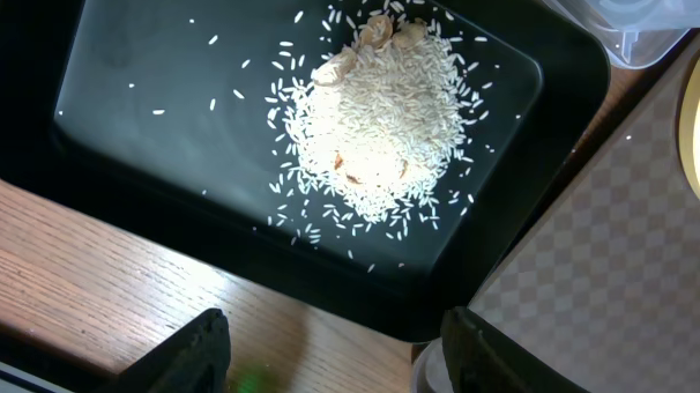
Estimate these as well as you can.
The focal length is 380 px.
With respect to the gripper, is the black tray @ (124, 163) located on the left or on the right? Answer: Left
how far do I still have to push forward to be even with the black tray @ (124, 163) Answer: Around 0.136 m
